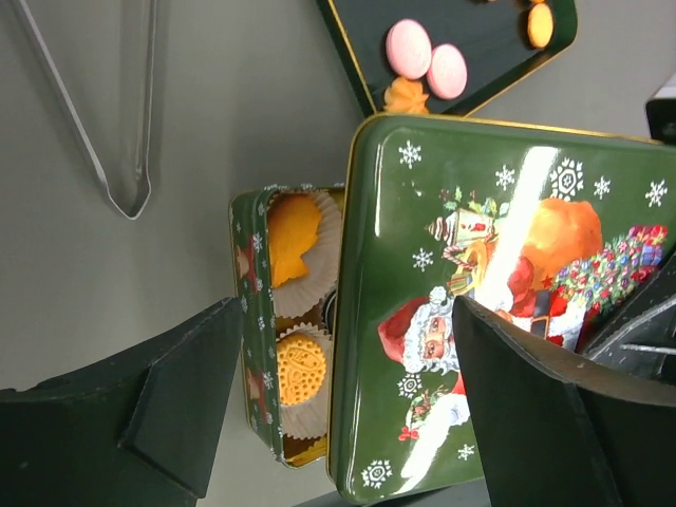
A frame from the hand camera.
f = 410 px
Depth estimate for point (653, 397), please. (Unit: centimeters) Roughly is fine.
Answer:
6
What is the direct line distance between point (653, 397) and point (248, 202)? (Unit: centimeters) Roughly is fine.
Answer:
21
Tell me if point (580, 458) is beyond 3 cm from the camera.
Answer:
yes
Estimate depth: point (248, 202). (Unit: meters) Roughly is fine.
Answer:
0.24
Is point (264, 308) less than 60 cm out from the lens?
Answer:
yes
